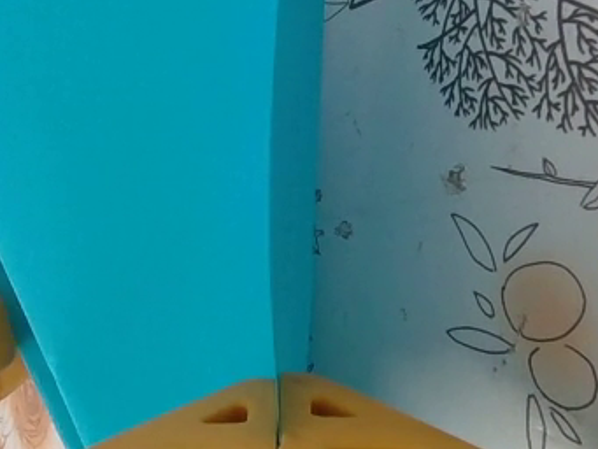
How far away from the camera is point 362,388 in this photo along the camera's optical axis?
12.6 cm

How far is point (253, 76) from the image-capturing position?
0.300 feet

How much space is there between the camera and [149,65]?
0.306ft

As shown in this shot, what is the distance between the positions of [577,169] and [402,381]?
0.05m

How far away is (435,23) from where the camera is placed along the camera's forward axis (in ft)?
0.35

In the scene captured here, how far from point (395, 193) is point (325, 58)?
0.03 metres

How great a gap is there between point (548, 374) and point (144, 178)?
6.3 cm

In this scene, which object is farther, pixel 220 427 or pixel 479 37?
pixel 479 37

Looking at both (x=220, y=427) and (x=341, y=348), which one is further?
(x=341, y=348)

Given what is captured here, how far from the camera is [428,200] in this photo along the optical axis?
0.366 feet

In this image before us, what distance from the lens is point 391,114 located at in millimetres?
116

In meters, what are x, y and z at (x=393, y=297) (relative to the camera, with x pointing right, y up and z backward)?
(0.016, -0.012, -0.119)

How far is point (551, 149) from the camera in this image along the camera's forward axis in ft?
0.31

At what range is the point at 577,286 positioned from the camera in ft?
0.31

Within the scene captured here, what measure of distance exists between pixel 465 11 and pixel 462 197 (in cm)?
2.8

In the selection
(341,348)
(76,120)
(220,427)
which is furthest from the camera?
(341,348)

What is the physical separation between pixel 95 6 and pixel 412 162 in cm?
5.5

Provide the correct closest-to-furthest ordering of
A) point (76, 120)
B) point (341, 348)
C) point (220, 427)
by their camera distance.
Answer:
point (220, 427)
point (76, 120)
point (341, 348)

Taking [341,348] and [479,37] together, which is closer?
[479,37]

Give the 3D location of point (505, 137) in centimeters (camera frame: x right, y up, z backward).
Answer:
(3.0, 1.3, -10.0)

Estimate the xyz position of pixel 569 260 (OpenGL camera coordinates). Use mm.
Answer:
(36, -5, -95)

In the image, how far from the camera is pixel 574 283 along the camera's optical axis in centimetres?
9.5

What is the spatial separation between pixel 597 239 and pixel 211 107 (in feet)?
0.18
